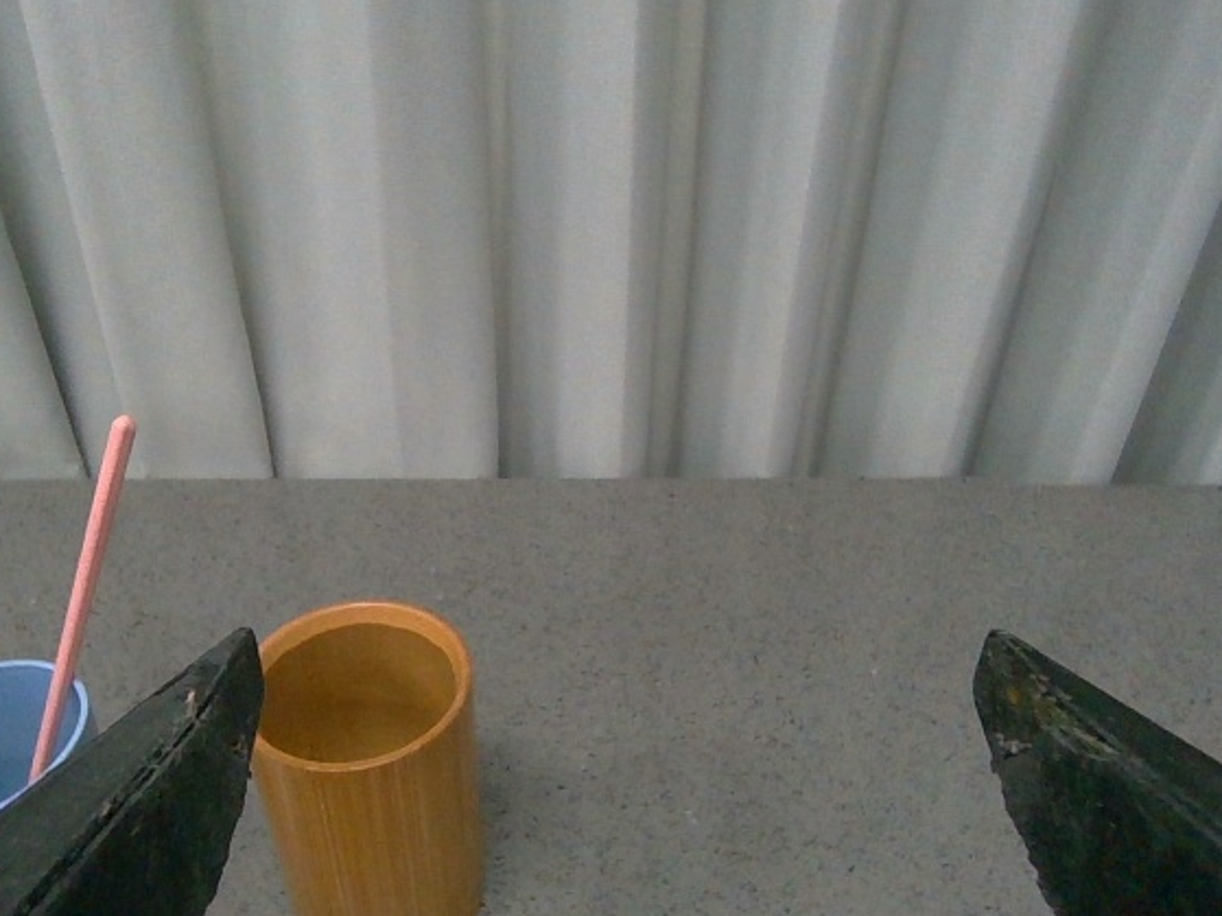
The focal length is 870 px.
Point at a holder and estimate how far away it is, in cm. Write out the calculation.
Location: (366, 781)
Edge pixels: (260, 794), (476, 780)
Size in pixels = √((476 − 260)² + (794 − 780)²) = 216 px
Actual size ≈ 7.5 cm
Distance = focal length × actual size ÷ size in pixels = 870 × 7.5 ÷ 216 = 30.2 cm
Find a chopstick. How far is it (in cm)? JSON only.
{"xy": [84, 593], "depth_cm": 31.0}
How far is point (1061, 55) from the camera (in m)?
0.510
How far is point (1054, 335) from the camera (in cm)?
63.9
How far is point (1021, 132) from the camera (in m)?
0.536
